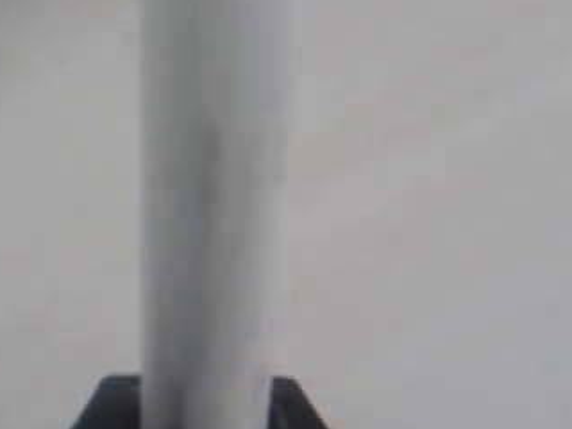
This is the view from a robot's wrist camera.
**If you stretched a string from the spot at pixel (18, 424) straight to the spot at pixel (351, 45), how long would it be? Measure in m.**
About 0.137 metres

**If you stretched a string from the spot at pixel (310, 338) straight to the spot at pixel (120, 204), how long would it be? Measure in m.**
About 0.063 metres

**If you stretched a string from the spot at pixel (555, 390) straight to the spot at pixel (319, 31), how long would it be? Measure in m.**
About 0.119 metres

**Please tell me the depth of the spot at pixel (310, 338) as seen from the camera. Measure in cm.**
About 23.8 centimetres

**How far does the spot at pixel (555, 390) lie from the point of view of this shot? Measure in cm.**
About 24.9 centimetres

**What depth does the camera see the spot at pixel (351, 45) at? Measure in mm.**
About 209 millimetres

